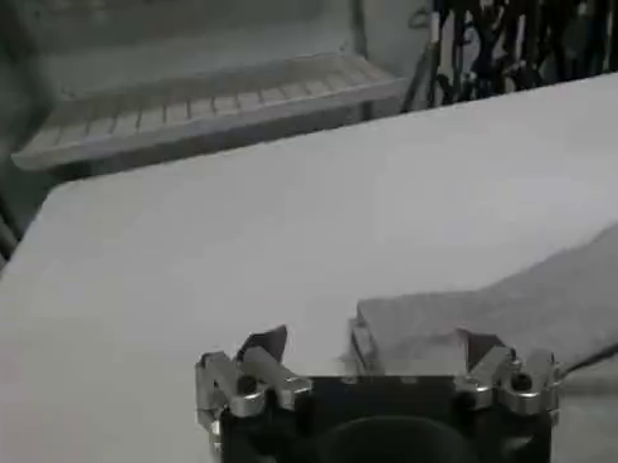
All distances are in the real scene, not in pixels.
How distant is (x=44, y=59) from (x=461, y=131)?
1.12 metres

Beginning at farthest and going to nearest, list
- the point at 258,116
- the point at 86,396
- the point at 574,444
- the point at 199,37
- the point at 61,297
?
the point at 199,37
the point at 258,116
the point at 61,297
the point at 86,396
the point at 574,444

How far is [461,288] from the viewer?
1.126 ft

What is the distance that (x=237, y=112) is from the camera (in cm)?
100.0

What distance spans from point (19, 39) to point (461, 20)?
1149mm

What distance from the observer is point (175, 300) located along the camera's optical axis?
386mm

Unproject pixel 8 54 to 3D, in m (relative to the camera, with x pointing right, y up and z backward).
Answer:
(-0.732, 0.432, -1.087)

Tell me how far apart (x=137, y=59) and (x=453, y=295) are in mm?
1191

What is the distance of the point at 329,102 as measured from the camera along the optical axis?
3.364 feet

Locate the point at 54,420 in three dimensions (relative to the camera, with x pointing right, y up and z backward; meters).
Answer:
(-0.174, -0.131, -0.299)

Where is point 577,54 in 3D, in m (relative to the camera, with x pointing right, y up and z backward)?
(0.958, 0.633, -1.403)

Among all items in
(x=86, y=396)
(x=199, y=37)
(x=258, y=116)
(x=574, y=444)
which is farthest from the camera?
(x=199, y=37)

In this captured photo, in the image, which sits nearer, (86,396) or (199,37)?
(86,396)

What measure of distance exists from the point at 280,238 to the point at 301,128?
1013mm

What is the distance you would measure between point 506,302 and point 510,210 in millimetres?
146

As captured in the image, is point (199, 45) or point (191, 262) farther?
point (199, 45)

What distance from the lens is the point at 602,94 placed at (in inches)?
25.92

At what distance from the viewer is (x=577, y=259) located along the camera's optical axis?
1.142 feet

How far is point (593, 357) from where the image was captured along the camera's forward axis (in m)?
0.27

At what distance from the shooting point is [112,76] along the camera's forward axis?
1.22 m

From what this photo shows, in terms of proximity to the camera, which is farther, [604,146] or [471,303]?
[604,146]

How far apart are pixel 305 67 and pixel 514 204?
3.159 ft

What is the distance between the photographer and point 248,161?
0.60 metres
